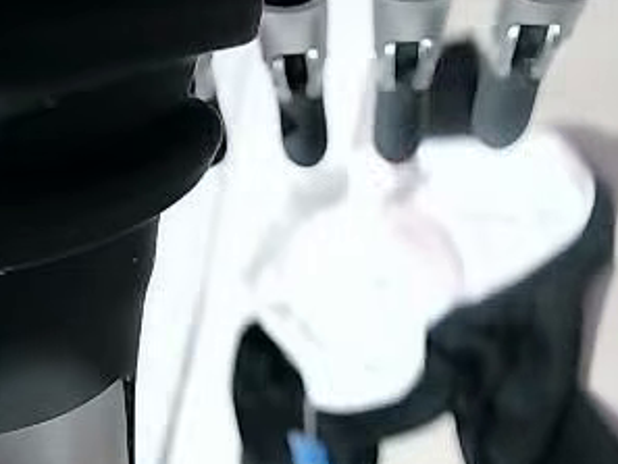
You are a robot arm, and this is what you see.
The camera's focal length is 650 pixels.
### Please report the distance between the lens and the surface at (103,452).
6.9 centimeters

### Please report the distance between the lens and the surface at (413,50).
14.4 centimeters

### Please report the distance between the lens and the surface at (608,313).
32.6 centimeters

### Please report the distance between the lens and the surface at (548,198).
34.6 centimeters

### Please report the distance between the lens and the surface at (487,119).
16.9 centimeters

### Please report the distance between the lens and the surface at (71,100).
5.5 centimeters

